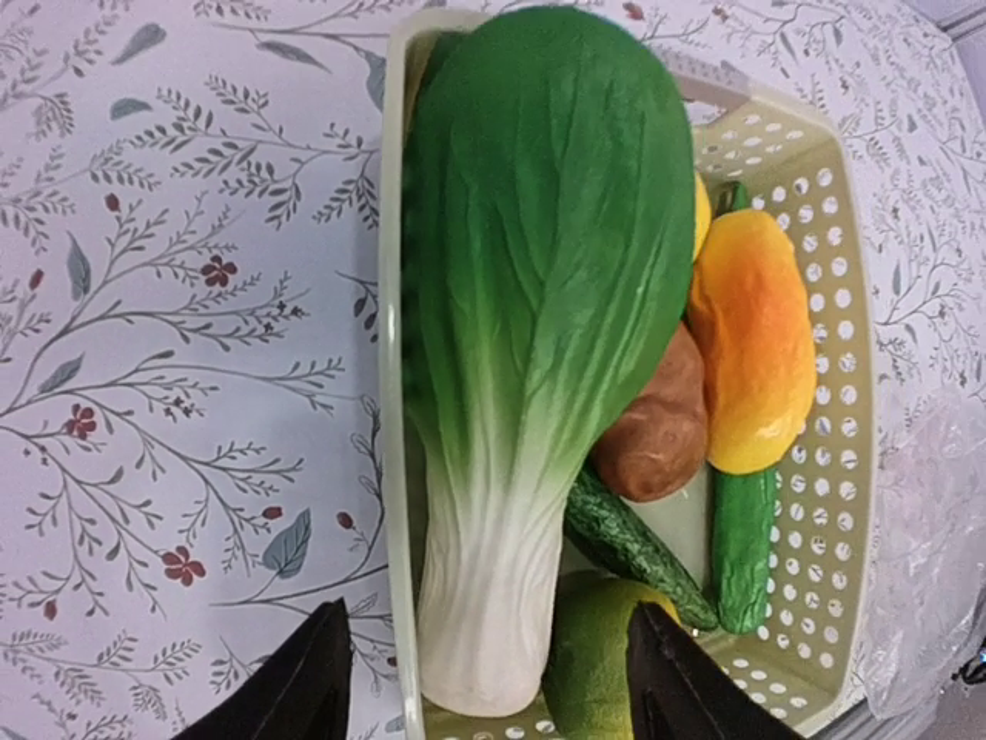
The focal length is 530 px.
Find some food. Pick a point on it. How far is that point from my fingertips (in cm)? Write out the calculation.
Where the fingertips would meet: pixel (489, 628), depth ≈ 9.4 cm
Food: pixel (652, 450), depth ≈ 18.6 cm
Ahead = object depth - fingertip depth = 18.6 - 9.4 = 9.2 cm
Right of the fingertips ≈ 6.0 cm
Down from the fingertips ≈ -1.9 cm
Distance = sqrt(ahead^2 + right^2 + down^2) = sqrt(9.2^2 + 6.0^2 + (-1.9)^2) = 11.1 cm
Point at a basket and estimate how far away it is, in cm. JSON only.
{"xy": [772, 142], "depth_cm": 21.0}
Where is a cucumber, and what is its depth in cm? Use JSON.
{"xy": [744, 497], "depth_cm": 23.5}
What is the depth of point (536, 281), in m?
0.132
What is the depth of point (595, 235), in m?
0.130
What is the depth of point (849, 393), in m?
0.202
